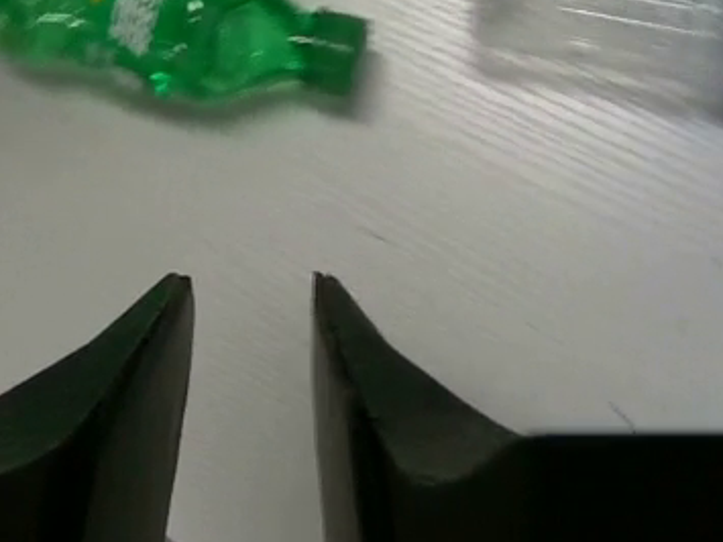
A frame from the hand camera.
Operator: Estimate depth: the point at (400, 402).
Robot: 8.9 centimetres
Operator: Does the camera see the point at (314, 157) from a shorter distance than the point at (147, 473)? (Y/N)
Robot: N
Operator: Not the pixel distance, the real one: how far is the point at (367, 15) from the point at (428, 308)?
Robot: 11.9 centimetres
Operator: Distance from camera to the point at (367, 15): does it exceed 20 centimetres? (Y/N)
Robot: Y
